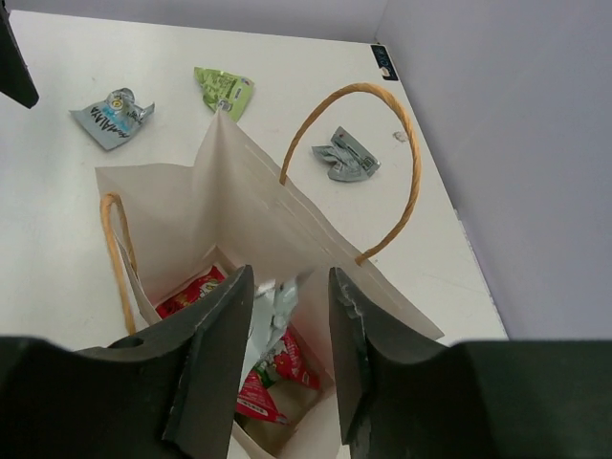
Operator: Work out how far left or right the paper bag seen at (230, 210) is from the claw.
Robot: 64 millimetres to the left
Operator: What distance is the paper bag from the camera at?
Robot: 344 millimetres
